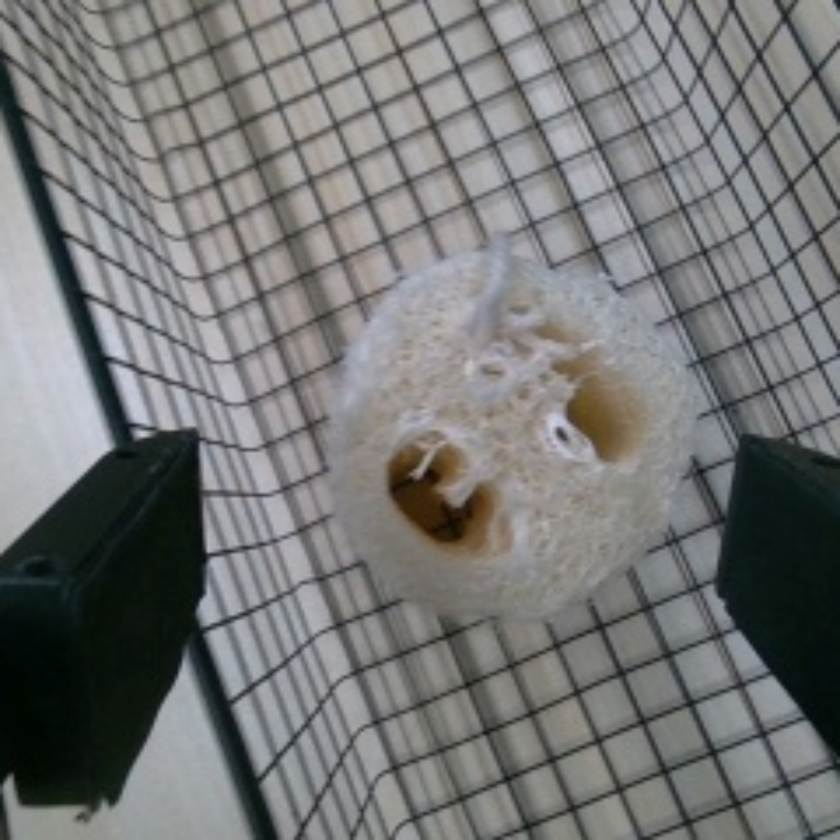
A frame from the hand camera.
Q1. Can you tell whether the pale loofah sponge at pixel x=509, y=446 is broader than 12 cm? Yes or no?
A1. No.

